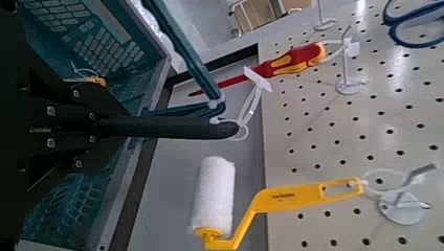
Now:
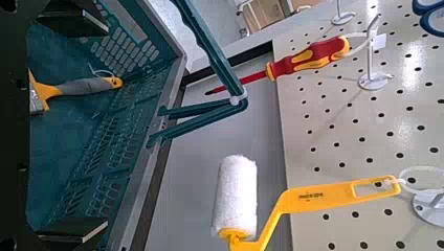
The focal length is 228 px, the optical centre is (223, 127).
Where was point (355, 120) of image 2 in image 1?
[331, 123]
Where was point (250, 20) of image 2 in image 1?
[242, 20]
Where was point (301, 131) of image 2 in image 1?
[281, 133]
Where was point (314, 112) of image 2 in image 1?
[294, 115]
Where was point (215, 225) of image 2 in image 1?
[191, 224]
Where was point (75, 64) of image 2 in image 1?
[58, 63]
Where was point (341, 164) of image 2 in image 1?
[317, 166]
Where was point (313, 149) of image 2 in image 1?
[292, 150]
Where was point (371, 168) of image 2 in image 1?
[343, 170]
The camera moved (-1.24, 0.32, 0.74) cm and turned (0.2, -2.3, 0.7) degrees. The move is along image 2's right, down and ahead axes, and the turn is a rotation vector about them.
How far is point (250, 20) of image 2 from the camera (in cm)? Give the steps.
Same point in image 1: (242, 20)
Lens distortion: small
Corrected for the turn = (242, 20) rotated by (-0.2, 2.3, -0.7) degrees = (250, 20)
Disparity in x = 250 - 250 = 0 px, too small to triangulate
Estimated depth: about 444.0 cm
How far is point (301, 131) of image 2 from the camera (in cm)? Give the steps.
Same point in image 1: (281, 133)
Lens distortion: small
Corrected for the turn = (281, 133) rotated by (-0.2, 2.3, -0.7) degrees = (291, 133)
Disparity in x = 291 - 301 = -10 px
Pixels from centre = 291 - 223 = 68 px
Depth = (focal length * move right - pixels from centre * move ahead) / disparity = (228 * (-1.24) - 68 * 0.74) / (-10) = (-282.72 - 50.32) / (-10) = -333.04 / (-10) = 33.3 cm
